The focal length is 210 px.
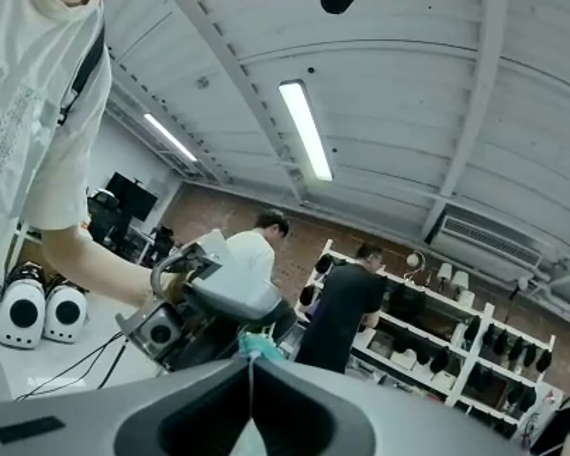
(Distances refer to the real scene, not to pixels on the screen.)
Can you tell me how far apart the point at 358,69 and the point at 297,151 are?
152.8 cm

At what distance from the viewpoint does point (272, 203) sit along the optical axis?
4.162 meters

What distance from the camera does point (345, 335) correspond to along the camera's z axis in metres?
1.340

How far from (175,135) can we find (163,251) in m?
2.215

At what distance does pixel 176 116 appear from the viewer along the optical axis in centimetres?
333.2

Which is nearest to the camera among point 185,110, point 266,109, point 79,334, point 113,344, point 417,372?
point 79,334

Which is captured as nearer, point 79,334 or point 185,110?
point 79,334

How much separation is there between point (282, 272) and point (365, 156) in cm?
216.9

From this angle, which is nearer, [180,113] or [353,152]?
[353,152]

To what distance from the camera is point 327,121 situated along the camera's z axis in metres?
2.279

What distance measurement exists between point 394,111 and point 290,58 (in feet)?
3.393

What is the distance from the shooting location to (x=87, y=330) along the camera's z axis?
4.151 feet

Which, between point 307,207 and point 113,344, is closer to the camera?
point 113,344

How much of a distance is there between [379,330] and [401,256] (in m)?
1.308

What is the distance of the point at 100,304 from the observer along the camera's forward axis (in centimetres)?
176.6

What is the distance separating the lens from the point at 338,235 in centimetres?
349.5

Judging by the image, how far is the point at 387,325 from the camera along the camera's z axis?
2233 mm

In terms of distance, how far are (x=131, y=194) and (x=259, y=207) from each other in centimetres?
316.8

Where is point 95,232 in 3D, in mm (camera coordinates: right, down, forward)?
(-2467, -1, 2145)

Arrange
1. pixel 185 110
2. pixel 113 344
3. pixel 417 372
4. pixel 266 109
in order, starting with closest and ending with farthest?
pixel 113 344 → pixel 417 372 → pixel 266 109 → pixel 185 110

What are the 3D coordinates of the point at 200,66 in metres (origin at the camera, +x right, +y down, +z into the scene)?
(-0.917, -1.940, 2.117)

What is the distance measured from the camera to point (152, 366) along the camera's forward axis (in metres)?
1.413

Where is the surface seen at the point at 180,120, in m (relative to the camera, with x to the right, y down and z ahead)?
(-1.816, -2.012, 3.421)
